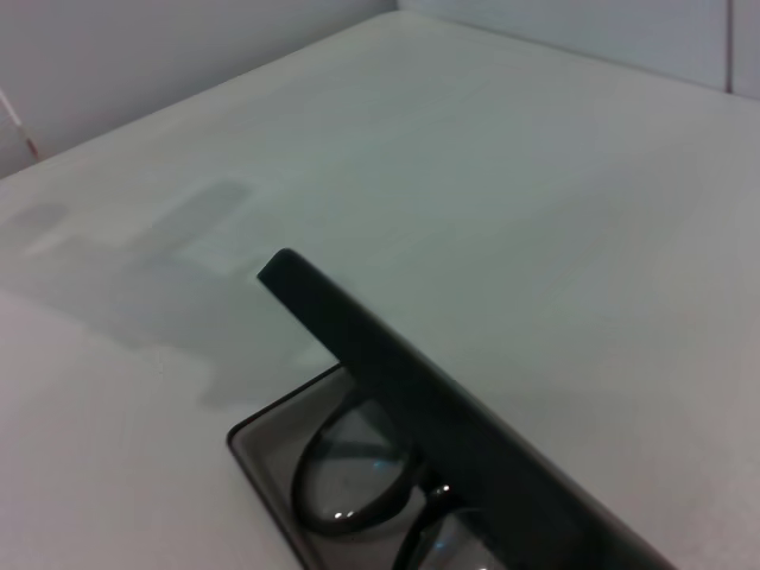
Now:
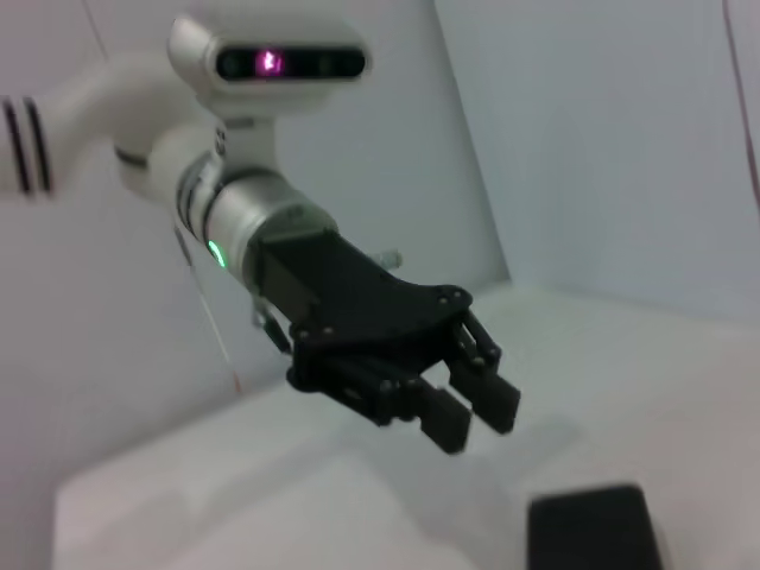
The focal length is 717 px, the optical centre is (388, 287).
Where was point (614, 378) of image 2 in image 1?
[501, 167]
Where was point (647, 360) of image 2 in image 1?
[548, 141]
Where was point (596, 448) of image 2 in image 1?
[461, 274]
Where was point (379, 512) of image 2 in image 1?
[163, 363]
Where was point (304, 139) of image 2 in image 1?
out of view
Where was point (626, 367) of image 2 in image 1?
[519, 151]
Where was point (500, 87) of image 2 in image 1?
out of view
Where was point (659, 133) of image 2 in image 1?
out of view
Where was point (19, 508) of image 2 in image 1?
out of view
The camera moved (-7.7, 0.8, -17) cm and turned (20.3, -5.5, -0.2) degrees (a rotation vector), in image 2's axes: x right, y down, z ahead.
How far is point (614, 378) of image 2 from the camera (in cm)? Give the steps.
Match in image 1: (501, 167)
Lens distortion: small
Corrected for the turn = (501, 167) rotated by (-20.3, 5.5, 0.2) degrees = (574, 425)
Shift in y = 425 − 378 = 47 px
Pixels from centre = 425 − 287 = 138 px
Depth = (focal length × move down − pixels from centre × move ahead) / shift = (717 × 0.8 − 138 × (-17)) / 47 = (573.6 − (-2346)) / 47 = 2919.6 / 47 = 62.1 cm
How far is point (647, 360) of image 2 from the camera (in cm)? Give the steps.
Match in image 1: (548, 141)
Lens distortion: small
Corrected for the turn = (548, 141) rotated by (-20.3, 5.5, 0.2) degrees = (621, 398)
Shift in y = 398 − 360 = 38 px
Pixels from centre = 398 − 287 = 111 px
Depth = (focal length × move down − pixels from centre × move ahead) / shift = (717 × 0.8 − 111 × (-17)) / 38 = (573.6 − (-1887)) / 38 = 2460.6 / 38 = 64.8 cm
